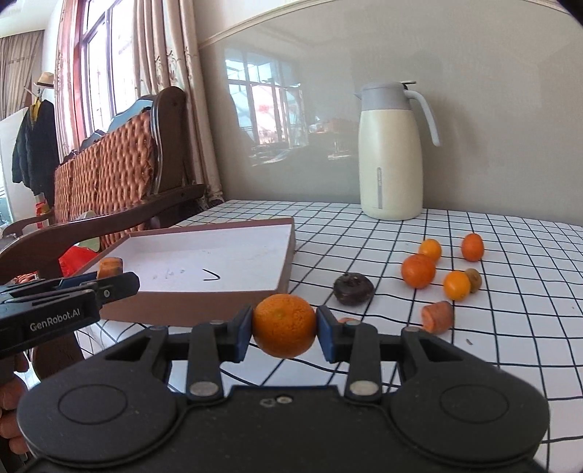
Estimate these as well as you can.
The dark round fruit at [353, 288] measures 4.3 cm across.
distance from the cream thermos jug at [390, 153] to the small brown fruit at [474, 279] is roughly 28.5 cm
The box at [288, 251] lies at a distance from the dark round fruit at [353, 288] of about 9.9 cm.
